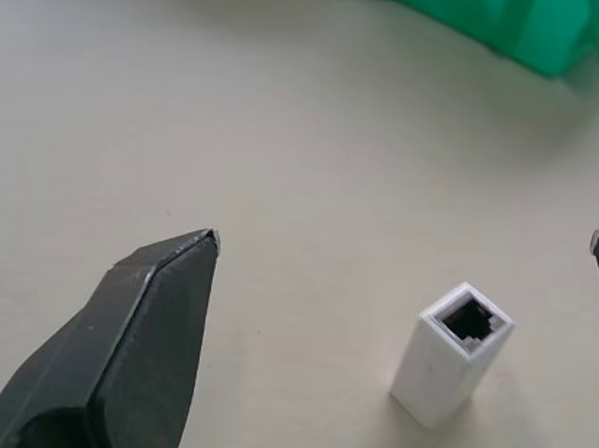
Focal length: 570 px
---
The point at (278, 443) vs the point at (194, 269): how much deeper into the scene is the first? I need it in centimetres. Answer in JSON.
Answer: {"result_cm": 4.6}
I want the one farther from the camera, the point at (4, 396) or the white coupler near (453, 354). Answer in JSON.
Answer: {"result": "white coupler near (453, 354)"}
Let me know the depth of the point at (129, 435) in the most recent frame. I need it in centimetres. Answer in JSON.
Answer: {"result_cm": 6.8}
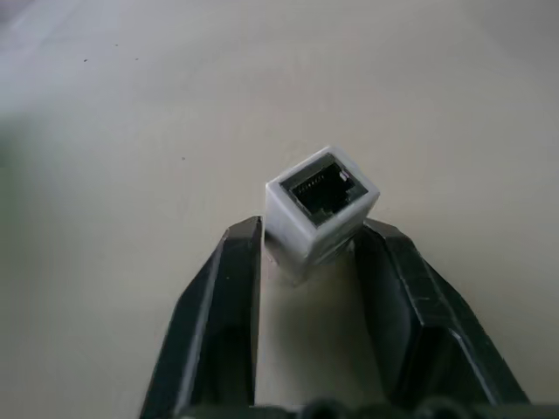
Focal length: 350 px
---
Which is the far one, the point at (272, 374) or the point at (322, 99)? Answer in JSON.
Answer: {"result": "point at (322, 99)"}
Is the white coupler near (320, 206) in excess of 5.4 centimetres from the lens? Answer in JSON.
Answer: {"result": true}
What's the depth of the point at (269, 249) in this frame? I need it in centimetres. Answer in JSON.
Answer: {"result_cm": 10.5}
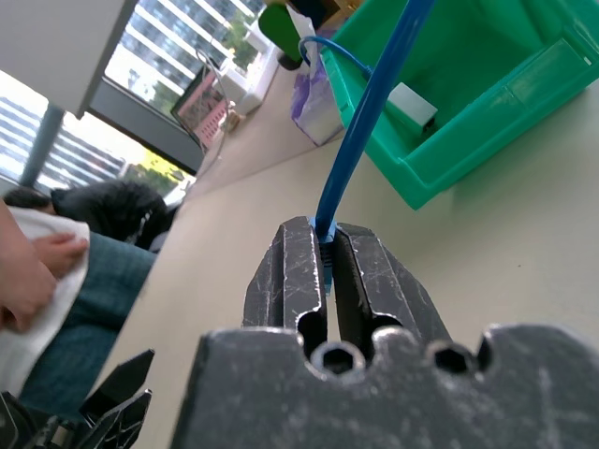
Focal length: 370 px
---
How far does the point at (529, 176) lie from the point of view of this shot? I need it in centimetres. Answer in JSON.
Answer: {"result_cm": 18.8}
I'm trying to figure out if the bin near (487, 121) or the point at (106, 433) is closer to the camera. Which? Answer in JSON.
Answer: {"result": "bin near (487, 121)"}
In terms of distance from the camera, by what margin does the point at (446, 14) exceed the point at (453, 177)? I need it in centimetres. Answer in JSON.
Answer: {"result_cm": 8.3}
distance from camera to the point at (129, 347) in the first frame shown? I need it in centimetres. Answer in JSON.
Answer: {"result_cm": 6.9}
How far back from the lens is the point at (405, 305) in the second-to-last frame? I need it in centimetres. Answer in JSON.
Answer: {"result_cm": 6.5}
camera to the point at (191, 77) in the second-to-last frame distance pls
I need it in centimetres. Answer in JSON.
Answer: {"result_cm": 17.4}
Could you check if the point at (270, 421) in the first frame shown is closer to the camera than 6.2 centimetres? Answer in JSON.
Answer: {"result": false}
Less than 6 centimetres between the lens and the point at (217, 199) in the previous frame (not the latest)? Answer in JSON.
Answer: {"result": false}
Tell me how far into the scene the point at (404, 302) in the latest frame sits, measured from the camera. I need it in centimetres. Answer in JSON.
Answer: {"result_cm": 6.5}
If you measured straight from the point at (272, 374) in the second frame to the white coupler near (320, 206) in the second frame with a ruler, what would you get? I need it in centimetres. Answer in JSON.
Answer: {"result_cm": 4.4}
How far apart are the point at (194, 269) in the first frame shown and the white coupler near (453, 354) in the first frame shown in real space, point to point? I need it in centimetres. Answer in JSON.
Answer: {"result_cm": 6.5}
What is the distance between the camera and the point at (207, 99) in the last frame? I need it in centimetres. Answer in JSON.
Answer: {"result_cm": 80.0}
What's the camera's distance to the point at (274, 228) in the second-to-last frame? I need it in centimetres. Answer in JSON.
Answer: {"result_cm": 9.2}
